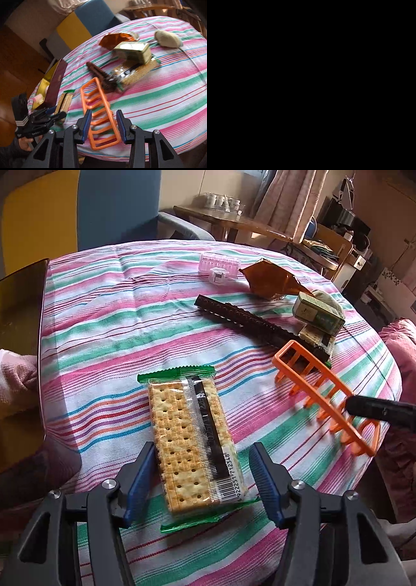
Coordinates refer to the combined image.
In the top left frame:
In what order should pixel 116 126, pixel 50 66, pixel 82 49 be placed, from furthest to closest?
1. pixel 50 66
2. pixel 82 49
3. pixel 116 126

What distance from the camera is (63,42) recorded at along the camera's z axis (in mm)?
897

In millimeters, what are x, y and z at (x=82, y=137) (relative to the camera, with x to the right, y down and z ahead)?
(-21, 46, 67)

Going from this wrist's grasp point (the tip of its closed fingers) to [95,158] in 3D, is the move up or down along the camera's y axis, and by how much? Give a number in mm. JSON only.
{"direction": "down", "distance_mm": 106}

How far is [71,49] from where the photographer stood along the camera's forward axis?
98.3cm

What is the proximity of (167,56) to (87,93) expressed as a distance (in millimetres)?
215

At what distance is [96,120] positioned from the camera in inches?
5.75

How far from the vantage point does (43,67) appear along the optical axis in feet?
4.341

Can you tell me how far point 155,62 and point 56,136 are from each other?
7.54 inches

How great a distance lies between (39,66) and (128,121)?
6.156ft

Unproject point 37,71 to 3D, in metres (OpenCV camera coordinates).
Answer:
(-1.334, -0.400, 1.177)

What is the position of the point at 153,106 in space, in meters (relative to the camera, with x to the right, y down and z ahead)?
(0.079, 0.024, 0.105)

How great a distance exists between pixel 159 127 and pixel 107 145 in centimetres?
8.0

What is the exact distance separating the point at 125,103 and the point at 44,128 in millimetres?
178

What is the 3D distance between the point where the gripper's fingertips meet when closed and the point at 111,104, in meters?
0.025

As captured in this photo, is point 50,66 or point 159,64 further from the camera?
point 50,66

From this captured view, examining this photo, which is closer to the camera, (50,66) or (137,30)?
(137,30)

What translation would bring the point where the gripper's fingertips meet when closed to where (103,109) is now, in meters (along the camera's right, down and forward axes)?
(0.000, -0.002, 0.014)

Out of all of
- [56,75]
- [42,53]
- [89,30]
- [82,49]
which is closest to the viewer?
[56,75]

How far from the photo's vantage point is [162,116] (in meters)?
0.090

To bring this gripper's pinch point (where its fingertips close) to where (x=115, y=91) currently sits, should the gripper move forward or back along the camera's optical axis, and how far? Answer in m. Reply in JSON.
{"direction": "forward", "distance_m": 0.028}

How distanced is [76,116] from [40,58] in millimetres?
1888

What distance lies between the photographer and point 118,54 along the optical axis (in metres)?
0.160

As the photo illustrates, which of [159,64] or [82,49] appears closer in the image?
[159,64]

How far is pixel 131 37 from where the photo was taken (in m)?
0.152

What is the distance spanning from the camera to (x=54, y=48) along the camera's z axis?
3.175 ft

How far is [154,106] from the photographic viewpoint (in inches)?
4.11
